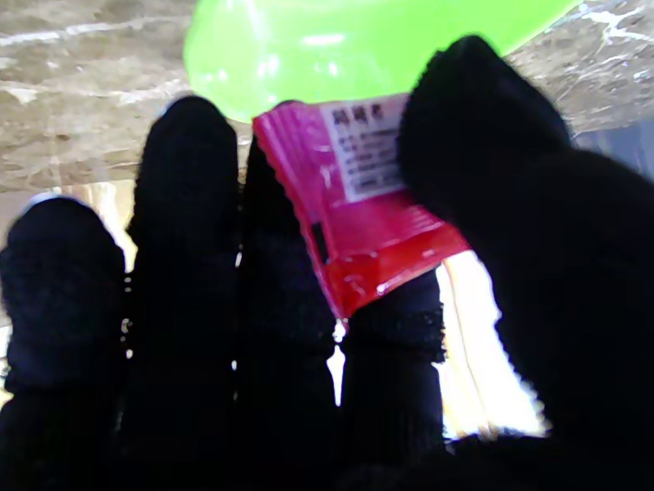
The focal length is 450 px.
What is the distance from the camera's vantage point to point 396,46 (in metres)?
0.209

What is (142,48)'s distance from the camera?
20.3 cm

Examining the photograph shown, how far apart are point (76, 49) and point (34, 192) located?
19.7 centimetres

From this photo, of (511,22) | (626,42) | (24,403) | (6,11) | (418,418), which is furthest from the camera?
(626,42)

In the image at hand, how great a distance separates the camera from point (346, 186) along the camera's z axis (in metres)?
0.089

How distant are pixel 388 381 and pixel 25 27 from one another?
0.628 feet

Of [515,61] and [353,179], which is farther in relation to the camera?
[515,61]

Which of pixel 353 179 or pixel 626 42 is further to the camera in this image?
pixel 626 42

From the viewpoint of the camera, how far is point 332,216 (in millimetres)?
88

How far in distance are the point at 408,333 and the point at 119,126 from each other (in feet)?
0.799

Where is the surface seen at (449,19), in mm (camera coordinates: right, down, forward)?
(50, -95, 201)

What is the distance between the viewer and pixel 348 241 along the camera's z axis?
0.290 ft

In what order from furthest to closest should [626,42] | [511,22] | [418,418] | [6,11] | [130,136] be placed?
[626,42]
[130,136]
[511,22]
[6,11]
[418,418]

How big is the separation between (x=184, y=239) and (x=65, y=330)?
1.09 inches

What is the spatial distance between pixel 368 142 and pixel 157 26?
153mm

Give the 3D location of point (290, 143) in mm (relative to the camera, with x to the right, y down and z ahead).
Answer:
(-8, -20, 88)

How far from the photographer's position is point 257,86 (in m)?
0.182

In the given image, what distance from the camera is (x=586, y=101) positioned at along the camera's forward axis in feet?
1.724

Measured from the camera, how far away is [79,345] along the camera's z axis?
75 millimetres

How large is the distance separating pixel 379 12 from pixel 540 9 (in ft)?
0.199

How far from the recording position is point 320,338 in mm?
102

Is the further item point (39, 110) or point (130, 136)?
point (130, 136)

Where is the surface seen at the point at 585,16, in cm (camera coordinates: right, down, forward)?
(16.2, -14.6, 31.7)
